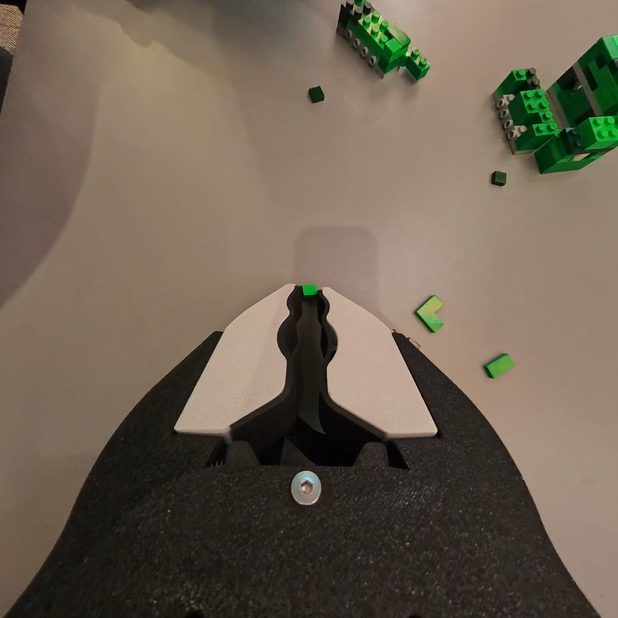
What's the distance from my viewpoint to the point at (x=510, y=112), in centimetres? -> About 17.2 centimetres
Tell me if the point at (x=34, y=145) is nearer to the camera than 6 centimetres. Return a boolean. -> False
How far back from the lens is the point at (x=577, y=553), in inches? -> About 5.5 inches
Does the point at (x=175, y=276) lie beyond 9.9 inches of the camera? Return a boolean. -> False
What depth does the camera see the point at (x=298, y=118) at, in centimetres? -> About 16.3 centimetres
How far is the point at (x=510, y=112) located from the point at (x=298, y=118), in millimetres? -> About 142 millimetres
